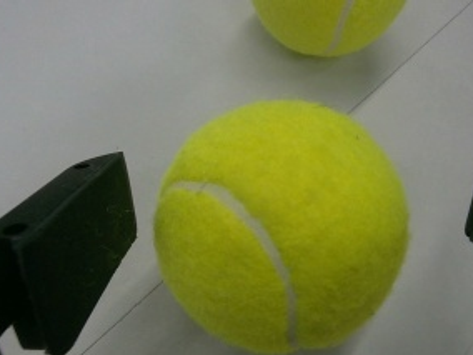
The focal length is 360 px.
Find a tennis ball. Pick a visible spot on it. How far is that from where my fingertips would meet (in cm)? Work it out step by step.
Where the fingertips would meet: pixel (293, 184), depth ≈ 10.8 cm
Tennis ball: pixel (282, 222), depth ≈ 6.9 cm
Forward = object depth - fingertip depth = 6.9 - 10.8 = -3.9 cm
Right of the fingertips ≈ -0.4 cm
Down from the fingertips ≈ 0.9 cm
Distance = √(forward² + right² + down²) = √((-3.9)² + (-0.4)² + 0.9²) = 4.0 cm
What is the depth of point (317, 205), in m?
0.070
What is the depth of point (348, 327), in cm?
8.1
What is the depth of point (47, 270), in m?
0.062
